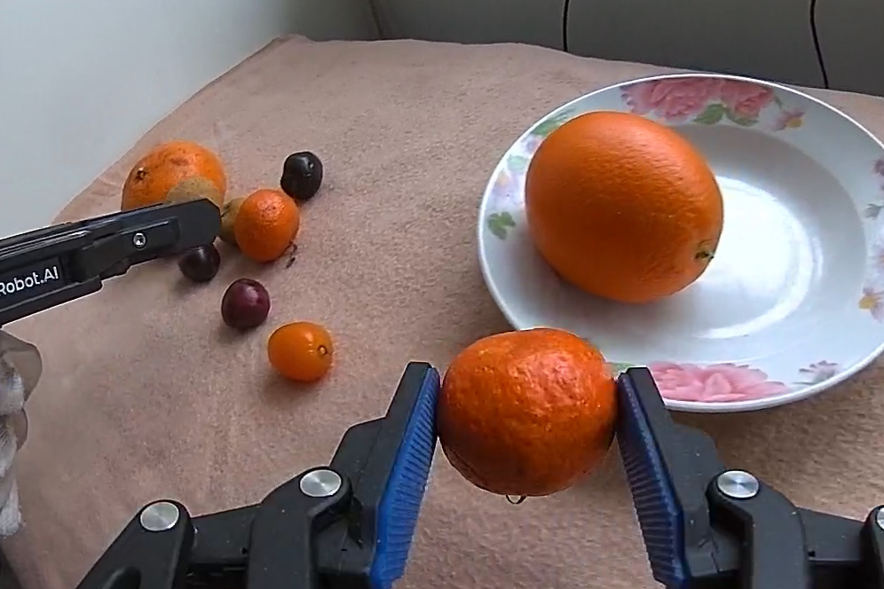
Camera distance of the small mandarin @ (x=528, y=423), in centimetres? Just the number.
9.9

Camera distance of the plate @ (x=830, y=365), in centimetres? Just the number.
14.4

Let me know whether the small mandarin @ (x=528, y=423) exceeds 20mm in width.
yes

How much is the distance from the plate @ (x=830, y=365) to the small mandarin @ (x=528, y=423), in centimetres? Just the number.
10.2

